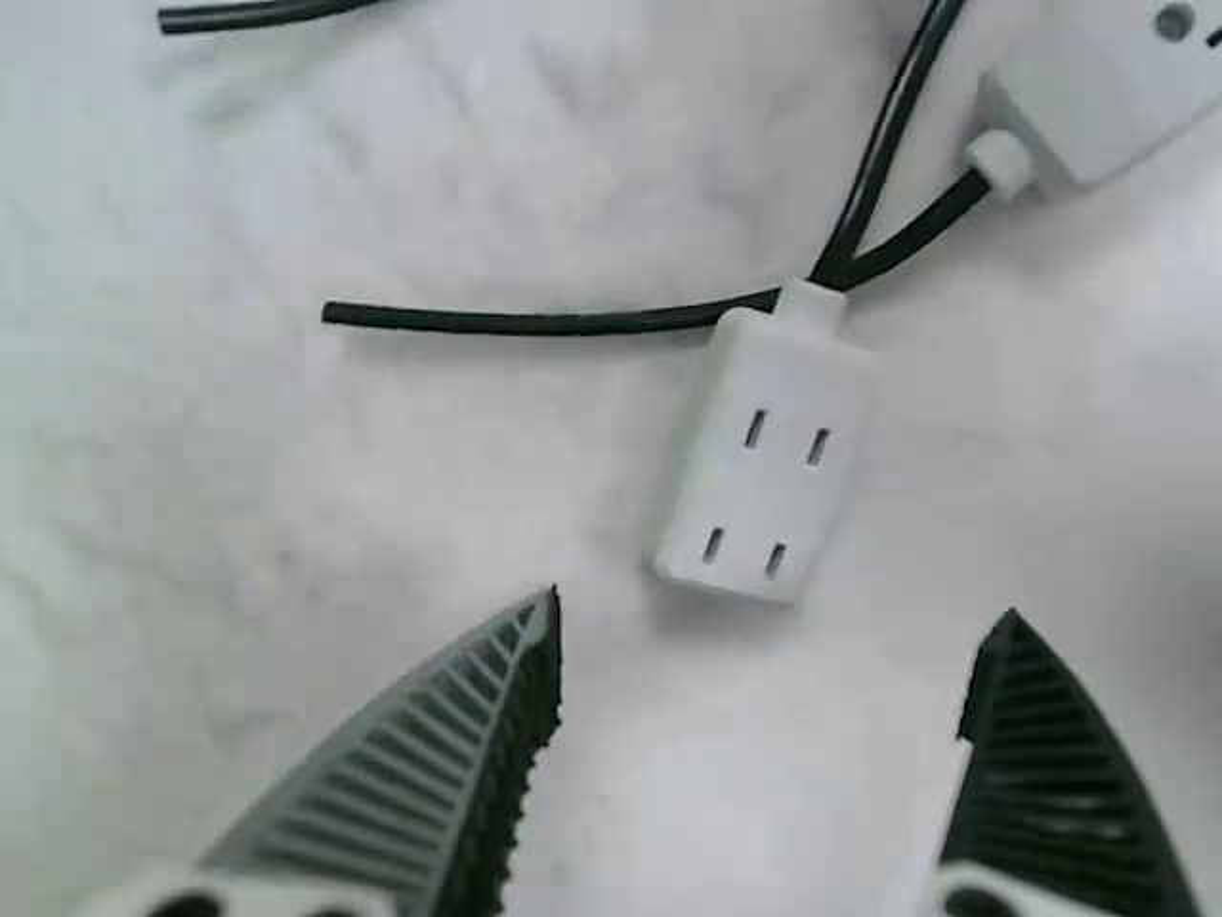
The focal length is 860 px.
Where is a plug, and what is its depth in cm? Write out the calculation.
Pixel: (783, 392)
Opposite edges: (723, 590), (816, 287)
Span in pixels = √((816 - 723)² + (590 - 287)²) = 317 px
Real span ≈ 6.0 cm
Distance = focal length × real span / span in pixels = 860 × 6.0 / 317 = 16.3 cm
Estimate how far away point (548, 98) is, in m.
0.171
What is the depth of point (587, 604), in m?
0.183
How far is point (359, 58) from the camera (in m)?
0.176
